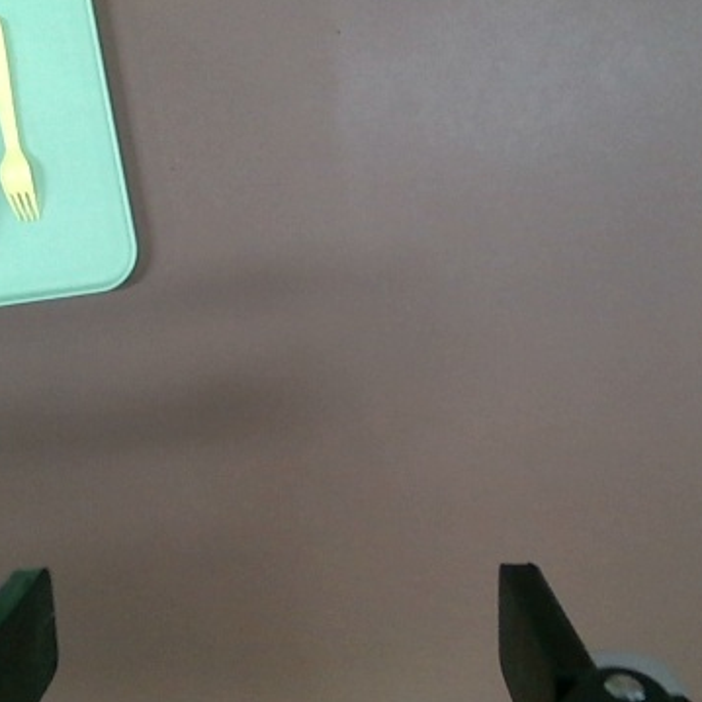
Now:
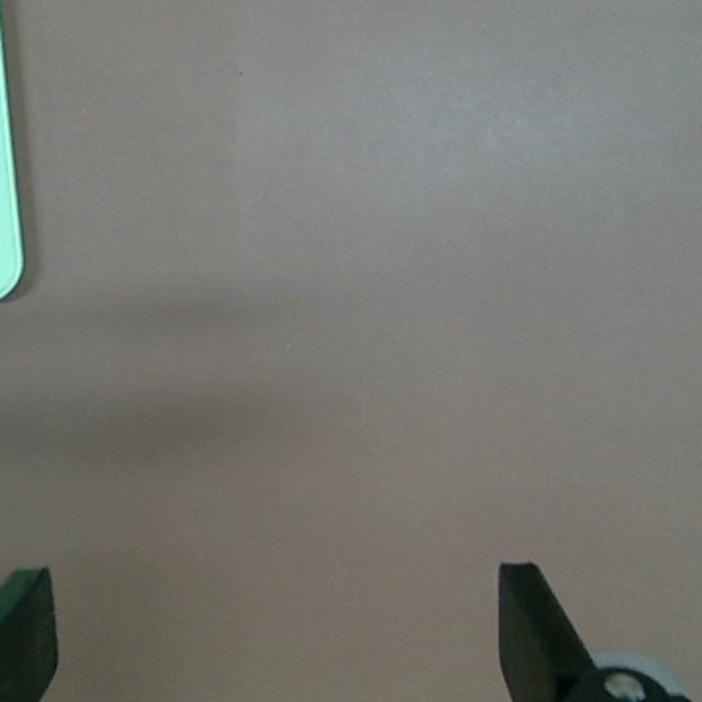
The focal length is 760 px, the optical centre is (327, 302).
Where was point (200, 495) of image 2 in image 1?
[330, 465]
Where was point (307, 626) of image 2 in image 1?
[448, 588]
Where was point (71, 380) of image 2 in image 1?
[194, 360]
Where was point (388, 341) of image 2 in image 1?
[511, 294]
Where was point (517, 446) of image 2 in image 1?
[654, 393]
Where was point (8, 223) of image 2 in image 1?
[119, 210]
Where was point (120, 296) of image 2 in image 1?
[235, 272]
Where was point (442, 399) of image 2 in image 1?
[572, 350]
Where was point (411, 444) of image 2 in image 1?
[542, 399]
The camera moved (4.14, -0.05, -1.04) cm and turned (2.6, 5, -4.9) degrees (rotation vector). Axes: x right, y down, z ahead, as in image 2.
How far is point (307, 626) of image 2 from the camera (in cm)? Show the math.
Same point in image 1: (448, 588)
Lens distortion: small
Corrected for the turn = (448, 588) rotated by (-2.6, -5, 4.9) degrees = (356, 632)
Parallax in x = 356 - 307 = 49 px
Pixels from centre = 356 - 327 = 29 px
Depth = (focal length · move right - pixels from centre · move ahead) / parallax = (760 · 4.14 - 29 · (-1.04)) / 49 = (3146.4 - (-30.16)) / 49 = 3176.56 / 49 = 64.8 cm
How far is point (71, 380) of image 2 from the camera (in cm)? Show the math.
Same point in image 1: (194, 360)
Lens distortion: small
Corrected for the turn = (194, 360) rotated by (-2.6, -5, 4.9) degrees = (118, 382)
Parallax in x = 118 - 71 = 47 px
Pixels from centre = 118 - 327 = -209 px
Depth = (focal length · move right - pixels from centre · move ahead) / parallax = (760 · 4.14 - (-209) · (-1.04)) / 47 = (3146.4 - 217.36) / 47 = 2929.04 / 47 = 62.3 cm
